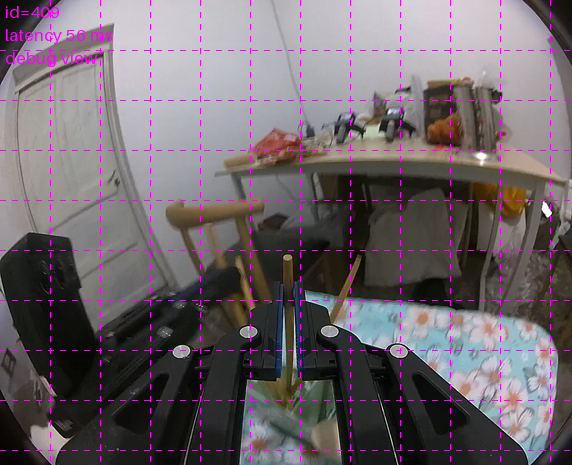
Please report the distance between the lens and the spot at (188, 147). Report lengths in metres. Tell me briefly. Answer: Approximately 1.22 meters.
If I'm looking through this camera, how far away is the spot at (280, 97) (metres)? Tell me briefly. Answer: The depth is 1.74 meters.
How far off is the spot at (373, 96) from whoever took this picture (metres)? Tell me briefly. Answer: Estimated at 1.18 meters.
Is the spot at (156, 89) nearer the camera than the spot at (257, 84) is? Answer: Yes
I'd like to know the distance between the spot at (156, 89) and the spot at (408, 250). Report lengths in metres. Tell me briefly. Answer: About 1.72 meters, straight-line.
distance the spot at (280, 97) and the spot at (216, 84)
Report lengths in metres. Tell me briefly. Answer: It comes to 0.67 meters.
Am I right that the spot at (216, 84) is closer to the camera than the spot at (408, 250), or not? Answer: No
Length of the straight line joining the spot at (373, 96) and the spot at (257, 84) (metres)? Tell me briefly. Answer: The distance is about 0.96 meters.
